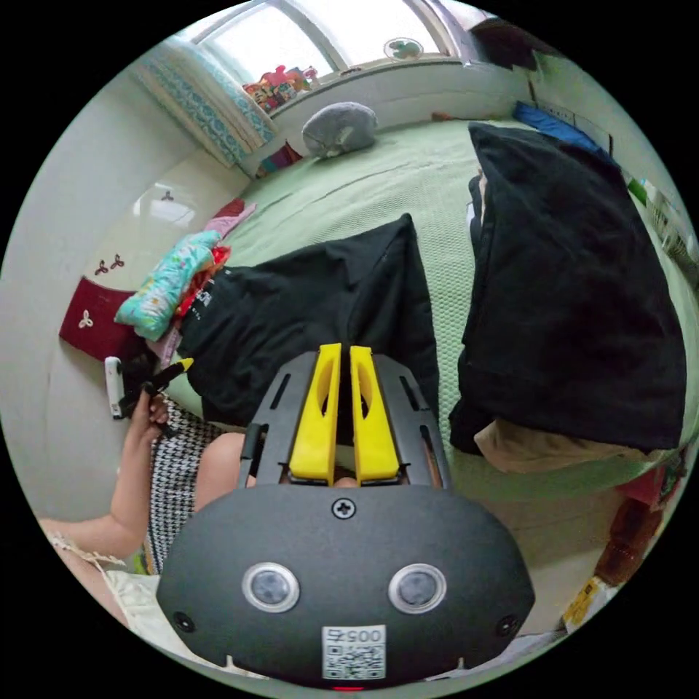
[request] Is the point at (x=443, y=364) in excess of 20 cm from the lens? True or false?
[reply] True.
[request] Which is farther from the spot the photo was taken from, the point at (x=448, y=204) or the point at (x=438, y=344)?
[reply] point at (x=448, y=204)
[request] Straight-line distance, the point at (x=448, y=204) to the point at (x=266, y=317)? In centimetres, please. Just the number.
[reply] 45.0
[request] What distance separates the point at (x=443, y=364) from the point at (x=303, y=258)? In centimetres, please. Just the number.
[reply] 35.3
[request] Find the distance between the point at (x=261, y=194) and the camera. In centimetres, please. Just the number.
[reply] 98.0
